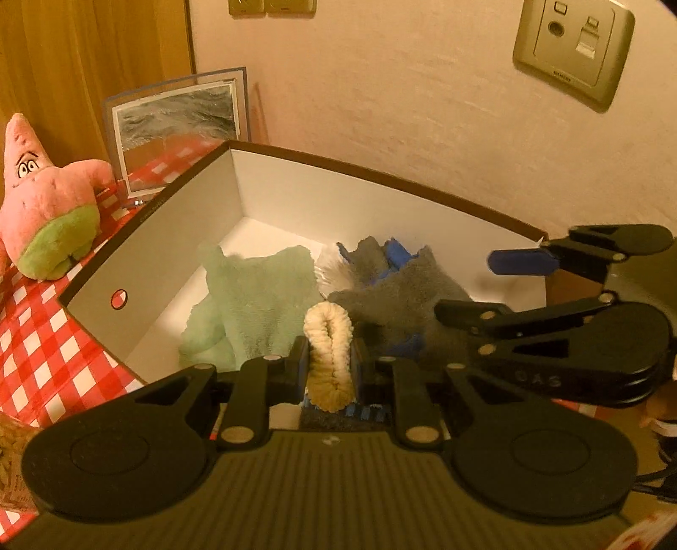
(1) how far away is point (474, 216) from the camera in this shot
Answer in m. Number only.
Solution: 0.261
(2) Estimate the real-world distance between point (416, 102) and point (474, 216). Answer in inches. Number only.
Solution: 4.7
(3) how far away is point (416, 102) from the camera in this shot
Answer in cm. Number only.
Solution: 26.3
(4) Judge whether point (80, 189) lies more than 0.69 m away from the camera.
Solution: no
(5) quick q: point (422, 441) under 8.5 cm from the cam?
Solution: yes
